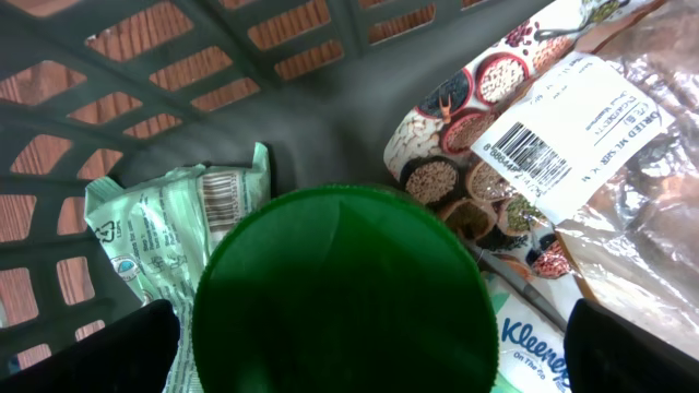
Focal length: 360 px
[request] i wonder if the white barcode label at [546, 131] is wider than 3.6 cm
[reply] yes
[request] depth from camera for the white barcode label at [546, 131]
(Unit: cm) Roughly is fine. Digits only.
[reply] 12
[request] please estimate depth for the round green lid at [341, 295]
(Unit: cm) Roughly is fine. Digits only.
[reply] 8
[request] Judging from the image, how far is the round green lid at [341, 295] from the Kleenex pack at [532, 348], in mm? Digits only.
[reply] 86
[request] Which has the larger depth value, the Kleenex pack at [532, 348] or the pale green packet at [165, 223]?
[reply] pale green packet
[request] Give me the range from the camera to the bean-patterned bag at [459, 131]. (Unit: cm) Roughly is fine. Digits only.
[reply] 13
